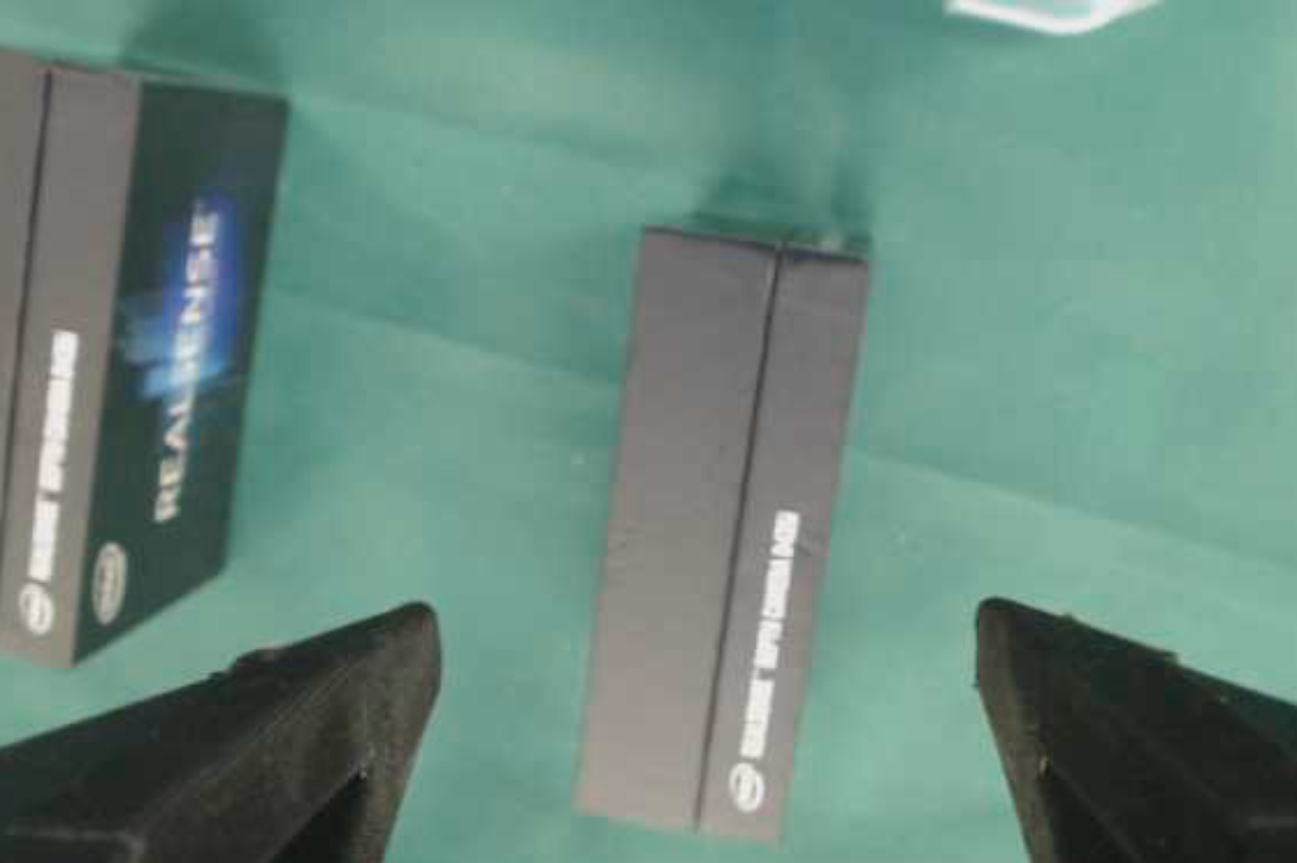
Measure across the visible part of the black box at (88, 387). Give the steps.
True size ≈ 14.1 cm
Edges: (49, 661), (133, 76)
Apparent size = √((133 − 49)² + (661 − 76)²) = 591 px
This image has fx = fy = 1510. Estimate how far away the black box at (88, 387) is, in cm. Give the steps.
Depth = focal length × true size ÷ apparent size = 1510 × 14.1 ÷ 591 = 36.0 cm
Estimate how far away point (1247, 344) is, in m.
0.413
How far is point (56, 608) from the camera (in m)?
0.368
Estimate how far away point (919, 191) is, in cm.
41.0
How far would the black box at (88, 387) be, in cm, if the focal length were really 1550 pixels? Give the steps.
Depth = focal length × true size ÷ apparent size = 1550 × 14.1 ÷ 591 = 37.0 cm
